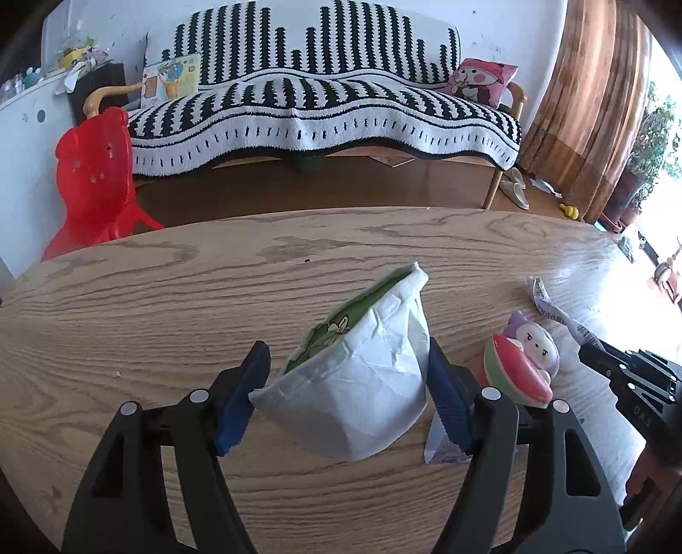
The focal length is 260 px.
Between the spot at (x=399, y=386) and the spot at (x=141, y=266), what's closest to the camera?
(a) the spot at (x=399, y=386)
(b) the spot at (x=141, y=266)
(a)
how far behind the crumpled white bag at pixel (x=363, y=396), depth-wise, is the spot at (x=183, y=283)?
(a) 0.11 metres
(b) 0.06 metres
(a)
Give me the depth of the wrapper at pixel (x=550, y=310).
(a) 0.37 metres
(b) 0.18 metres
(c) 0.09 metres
(b)
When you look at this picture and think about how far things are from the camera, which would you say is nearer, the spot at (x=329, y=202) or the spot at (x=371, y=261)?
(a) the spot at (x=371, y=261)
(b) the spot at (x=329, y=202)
(a)
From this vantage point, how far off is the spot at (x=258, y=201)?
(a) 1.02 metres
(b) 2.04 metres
(a)
